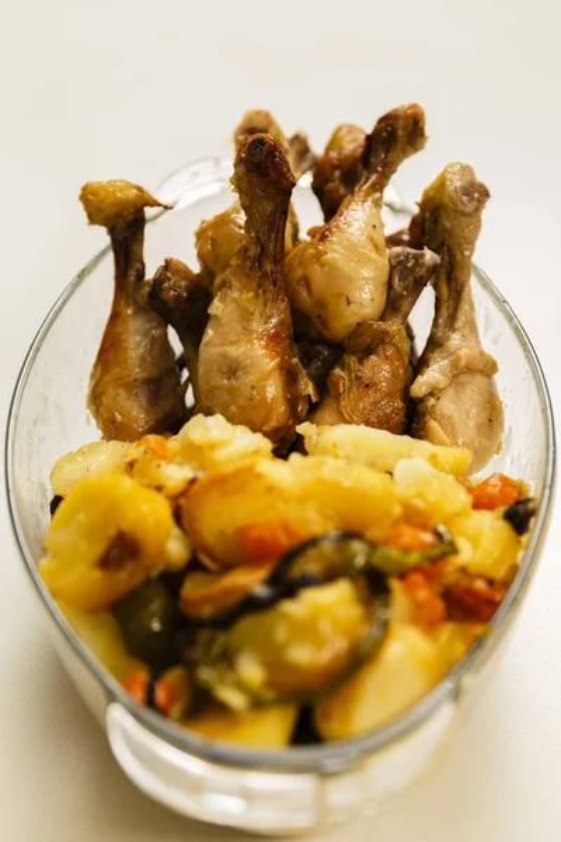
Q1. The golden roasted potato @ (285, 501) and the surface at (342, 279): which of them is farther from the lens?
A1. the surface at (342, 279)

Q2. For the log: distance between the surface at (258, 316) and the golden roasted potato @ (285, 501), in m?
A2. 0.133 metres

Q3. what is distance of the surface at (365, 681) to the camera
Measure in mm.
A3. 421 millimetres

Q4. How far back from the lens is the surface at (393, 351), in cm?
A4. 57.1 centimetres

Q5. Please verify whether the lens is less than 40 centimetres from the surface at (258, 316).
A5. no

